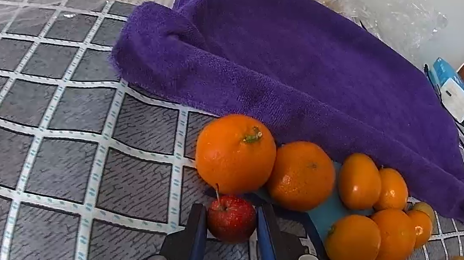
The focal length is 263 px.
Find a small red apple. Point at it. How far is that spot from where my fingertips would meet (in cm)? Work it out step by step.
Where the fingertips would meet: pixel (231, 213), depth ~ 13.1 cm
Small red apple: pixel (232, 218), depth ~ 11.7 cm
Forward = object depth - fingertip depth = 11.7 - 13.1 = -1.4 cm
Right of the fingertips ~ 0.1 cm
Down from the fingertips ~ -0.1 cm
Total distance = sqrt(forward**2 + right**2 + down**2) = sqrt((-1.4)**2 + 0.1**2 + (-0.1)**2) = 1.4 cm
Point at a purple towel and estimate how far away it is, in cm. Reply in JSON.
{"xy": [278, 54], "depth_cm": 23.1}
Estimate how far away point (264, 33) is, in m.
0.245
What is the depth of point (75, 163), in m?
0.117
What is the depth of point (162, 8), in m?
0.144
